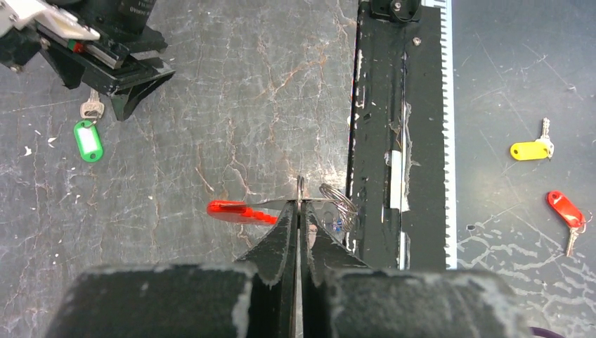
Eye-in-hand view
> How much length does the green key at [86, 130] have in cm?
4.9 cm
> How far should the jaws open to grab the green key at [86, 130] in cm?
2.3 cm
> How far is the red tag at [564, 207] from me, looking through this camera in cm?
35.9 cm
